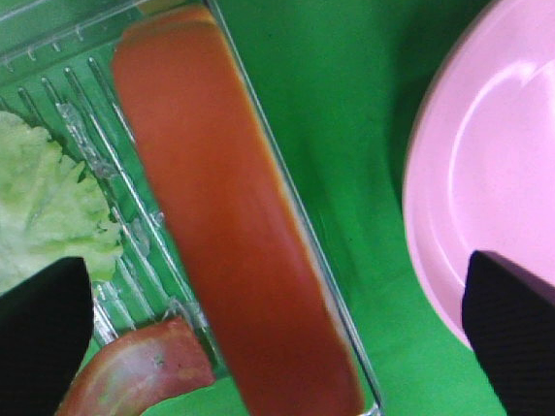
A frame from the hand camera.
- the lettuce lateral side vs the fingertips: left
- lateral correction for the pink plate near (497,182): 10 centimetres right
